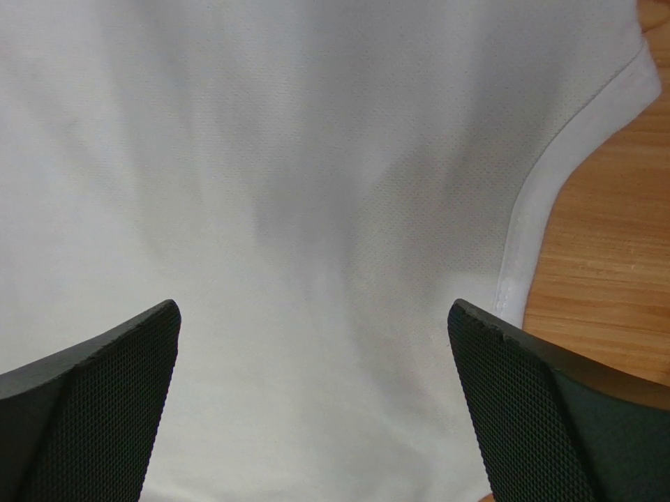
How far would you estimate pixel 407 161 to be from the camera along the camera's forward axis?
166 millimetres

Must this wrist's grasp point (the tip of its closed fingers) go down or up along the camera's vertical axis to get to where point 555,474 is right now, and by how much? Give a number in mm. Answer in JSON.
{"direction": "down", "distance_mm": 24}

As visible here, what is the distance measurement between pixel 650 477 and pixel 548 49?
12.8cm

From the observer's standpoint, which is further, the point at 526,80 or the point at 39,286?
the point at 39,286

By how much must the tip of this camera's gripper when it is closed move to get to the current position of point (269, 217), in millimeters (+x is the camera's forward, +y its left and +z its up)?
(36, 21, 30)

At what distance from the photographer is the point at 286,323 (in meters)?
0.210

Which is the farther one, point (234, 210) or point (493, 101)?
point (234, 210)

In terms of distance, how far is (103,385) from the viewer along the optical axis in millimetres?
93

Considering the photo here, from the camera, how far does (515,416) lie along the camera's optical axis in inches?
3.95

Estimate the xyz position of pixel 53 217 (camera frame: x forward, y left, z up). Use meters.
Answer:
(0.200, 0.129, 0.015)

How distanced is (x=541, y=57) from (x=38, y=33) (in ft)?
0.584

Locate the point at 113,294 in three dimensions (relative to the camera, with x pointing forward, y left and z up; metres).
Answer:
(0.217, 0.109, -0.021)

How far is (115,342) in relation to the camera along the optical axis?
0.100 meters

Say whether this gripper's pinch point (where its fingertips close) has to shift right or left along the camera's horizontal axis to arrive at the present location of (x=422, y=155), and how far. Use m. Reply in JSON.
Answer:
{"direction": "right", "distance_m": 0.038}

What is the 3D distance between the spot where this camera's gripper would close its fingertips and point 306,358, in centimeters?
7.8

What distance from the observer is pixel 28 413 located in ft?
0.227

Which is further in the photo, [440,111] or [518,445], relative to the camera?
[440,111]

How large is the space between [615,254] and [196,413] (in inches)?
8.59

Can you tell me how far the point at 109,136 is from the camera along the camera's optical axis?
177 millimetres

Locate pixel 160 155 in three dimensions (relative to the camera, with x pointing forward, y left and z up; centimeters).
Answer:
(17.8, 7.1, 3.9)

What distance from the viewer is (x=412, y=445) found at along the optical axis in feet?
0.775

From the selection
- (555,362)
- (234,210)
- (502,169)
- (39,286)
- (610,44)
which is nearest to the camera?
(555,362)

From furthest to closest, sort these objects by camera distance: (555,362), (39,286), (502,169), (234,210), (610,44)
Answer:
(39,286)
(234,210)
(502,169)
(610,44)
(555,362)

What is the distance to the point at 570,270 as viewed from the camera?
0.178m

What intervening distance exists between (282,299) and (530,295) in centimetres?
10.5

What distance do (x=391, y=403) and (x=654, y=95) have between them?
0.166 meters

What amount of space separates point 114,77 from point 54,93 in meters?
0.028
